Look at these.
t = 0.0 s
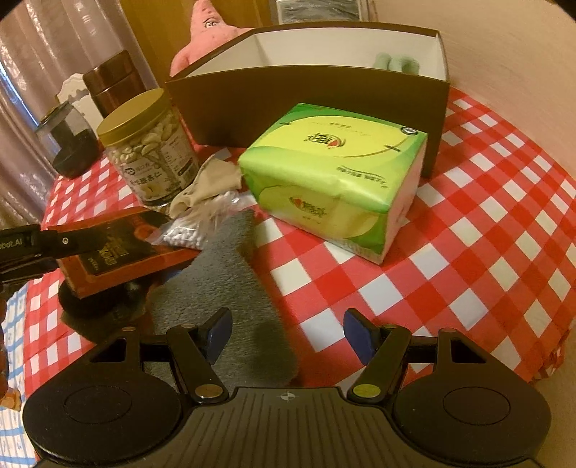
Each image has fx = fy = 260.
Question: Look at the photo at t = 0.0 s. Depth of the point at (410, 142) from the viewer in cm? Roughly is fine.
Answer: 18 centimeters

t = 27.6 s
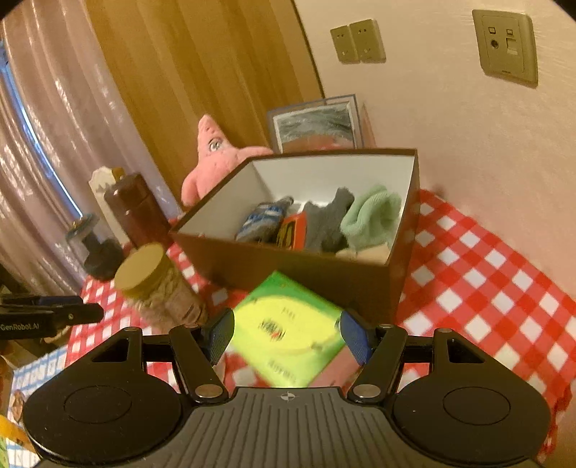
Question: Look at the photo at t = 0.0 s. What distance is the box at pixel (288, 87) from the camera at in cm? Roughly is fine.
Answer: 24 centimeters

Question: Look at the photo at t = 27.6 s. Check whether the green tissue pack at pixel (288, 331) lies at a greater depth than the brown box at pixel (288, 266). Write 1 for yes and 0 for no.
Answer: 0

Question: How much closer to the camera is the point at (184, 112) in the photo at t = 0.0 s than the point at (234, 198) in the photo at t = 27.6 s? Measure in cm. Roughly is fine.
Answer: 20 centimeters

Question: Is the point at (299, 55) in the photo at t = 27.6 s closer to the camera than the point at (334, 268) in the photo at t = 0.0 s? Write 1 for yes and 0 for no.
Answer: 0

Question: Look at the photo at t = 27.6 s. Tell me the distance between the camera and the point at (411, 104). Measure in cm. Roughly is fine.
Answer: 39 centimeters

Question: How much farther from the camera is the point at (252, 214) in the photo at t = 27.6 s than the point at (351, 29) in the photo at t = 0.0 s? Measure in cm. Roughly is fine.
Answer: 23 centimeters

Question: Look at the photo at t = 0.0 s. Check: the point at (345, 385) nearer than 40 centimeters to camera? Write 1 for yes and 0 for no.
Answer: 1

